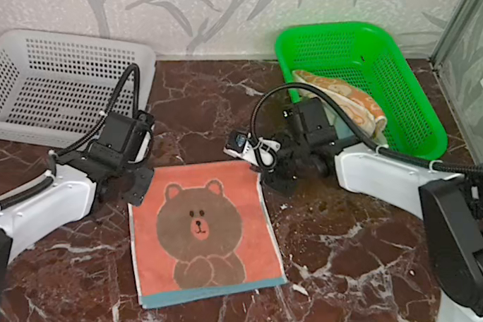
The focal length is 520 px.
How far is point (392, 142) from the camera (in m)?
1.084
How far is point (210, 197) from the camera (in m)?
0.984
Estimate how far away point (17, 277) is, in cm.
90.1
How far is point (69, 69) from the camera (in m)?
1.187
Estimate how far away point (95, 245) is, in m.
0.943
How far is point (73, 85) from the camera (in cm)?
119.1
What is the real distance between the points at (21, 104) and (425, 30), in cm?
95.0
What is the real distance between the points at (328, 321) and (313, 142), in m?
0.310
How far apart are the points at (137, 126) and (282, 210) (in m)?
0.388
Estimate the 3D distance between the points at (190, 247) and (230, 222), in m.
0.094
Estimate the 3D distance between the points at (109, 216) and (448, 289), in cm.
59.9
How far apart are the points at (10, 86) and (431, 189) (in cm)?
89.4
